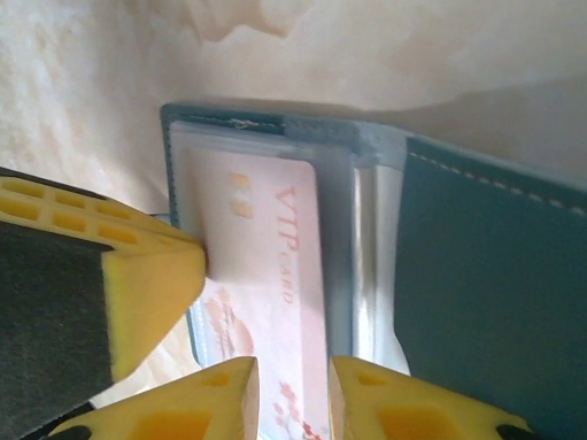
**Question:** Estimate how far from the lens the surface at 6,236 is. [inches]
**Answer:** 3.6 in

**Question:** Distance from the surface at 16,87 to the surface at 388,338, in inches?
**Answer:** 10.6 in

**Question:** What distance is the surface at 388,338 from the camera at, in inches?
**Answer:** 4.1 in

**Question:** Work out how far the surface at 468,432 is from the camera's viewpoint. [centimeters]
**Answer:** 6.3 cm

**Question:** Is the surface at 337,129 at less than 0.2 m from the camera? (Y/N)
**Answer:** Y

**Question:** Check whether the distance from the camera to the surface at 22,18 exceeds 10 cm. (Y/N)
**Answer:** Y

